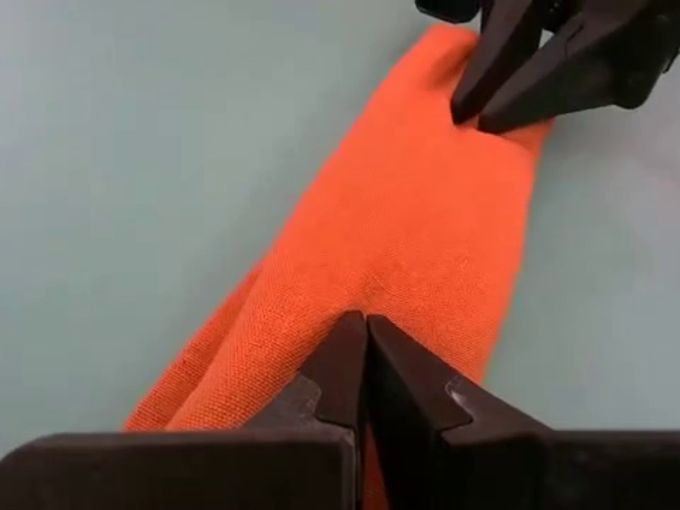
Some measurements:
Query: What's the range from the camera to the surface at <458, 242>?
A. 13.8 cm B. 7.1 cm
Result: A.
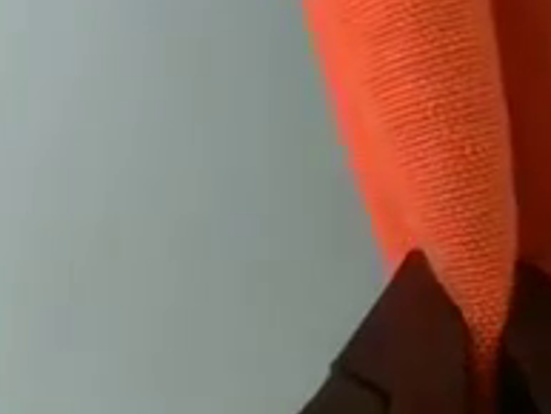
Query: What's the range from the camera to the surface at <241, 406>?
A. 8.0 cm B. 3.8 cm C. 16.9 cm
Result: C.
